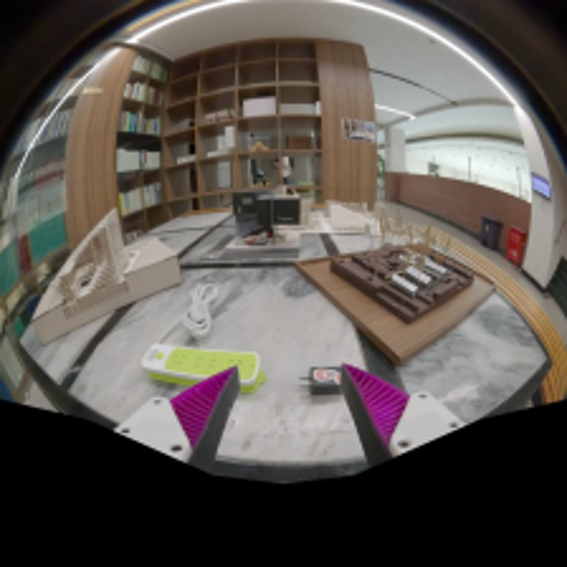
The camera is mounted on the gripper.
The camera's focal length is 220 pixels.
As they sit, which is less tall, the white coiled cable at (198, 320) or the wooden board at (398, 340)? the wooden board
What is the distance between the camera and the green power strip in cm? 29.2 cm
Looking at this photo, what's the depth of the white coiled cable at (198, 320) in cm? 39.0 cm
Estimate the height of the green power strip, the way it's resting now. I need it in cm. 3.2 cm
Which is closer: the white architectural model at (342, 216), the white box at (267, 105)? the white architectural model
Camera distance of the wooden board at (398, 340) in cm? 35.6 cm
